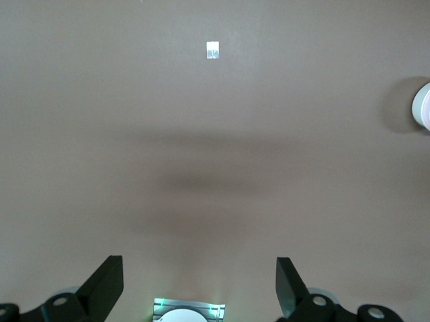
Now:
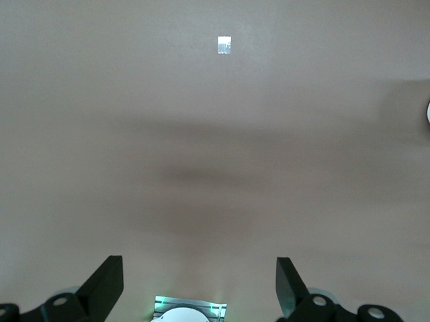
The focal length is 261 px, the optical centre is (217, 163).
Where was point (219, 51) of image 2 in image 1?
[208, 57]
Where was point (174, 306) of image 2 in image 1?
[173, 308]
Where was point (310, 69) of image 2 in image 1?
[297, 70]
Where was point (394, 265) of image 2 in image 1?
[390, 262]
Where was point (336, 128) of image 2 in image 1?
[325, 127]
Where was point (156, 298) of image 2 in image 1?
[155, 300]
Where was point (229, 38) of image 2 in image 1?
[217, 43]
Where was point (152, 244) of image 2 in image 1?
[150, 246]
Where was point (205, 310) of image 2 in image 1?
[204, 312]
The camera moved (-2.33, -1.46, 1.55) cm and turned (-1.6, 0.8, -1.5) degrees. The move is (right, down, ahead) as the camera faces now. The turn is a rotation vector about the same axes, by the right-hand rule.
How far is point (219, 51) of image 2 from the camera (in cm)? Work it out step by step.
Match in image 1: (208, 57)
Lens distortion: small
With the camera's turn undone = (208, 57) rotated by (1.6, -0.8, 1.5) degrees = (207, 48)
Parallax in x = 207 - 219 = -12 px
Pixels from centre = 207 - 217 = -10 px
Depth = (focal length * move right - pixels from centre * move ahead) / parallax = (261 * (-2.33) - (-10) * 1.55) / (-12) = (-608.13 - (-15.5)) / (-12) = -592.63 / (-12) = 49.4 cm
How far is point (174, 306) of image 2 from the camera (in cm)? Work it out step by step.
Match in image 1: (173, 308)
Lens distortion: small
With the camera's turn undone = (173, 308) rotated by (1.6, -0.8, 1.5) degrees = (166, 298)
Parallax in x = 166 - 174 = -8 px, too small to triangulate
Depth ~ 72.8 cm
